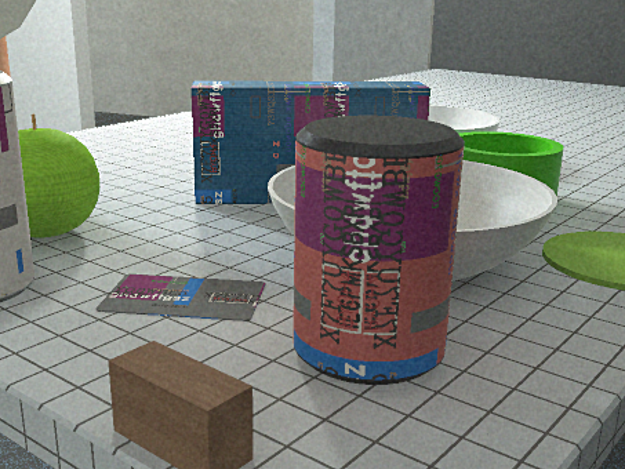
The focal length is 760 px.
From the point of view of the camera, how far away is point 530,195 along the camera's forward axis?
498mm

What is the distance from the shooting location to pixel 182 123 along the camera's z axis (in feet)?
3.04

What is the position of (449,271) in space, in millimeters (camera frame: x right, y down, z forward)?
(61, 16, 343)

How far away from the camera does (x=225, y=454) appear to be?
27.5 centimetres

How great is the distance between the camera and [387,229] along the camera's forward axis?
31.6 cm

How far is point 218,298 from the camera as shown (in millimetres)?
430

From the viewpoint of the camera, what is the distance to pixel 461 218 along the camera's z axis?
0.53 meters

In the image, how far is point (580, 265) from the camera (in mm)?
483

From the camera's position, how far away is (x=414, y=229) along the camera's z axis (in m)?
0.32

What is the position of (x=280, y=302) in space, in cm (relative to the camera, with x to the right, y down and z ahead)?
(-1.8, 3.9, 42.9)

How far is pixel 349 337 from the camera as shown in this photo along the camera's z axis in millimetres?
334
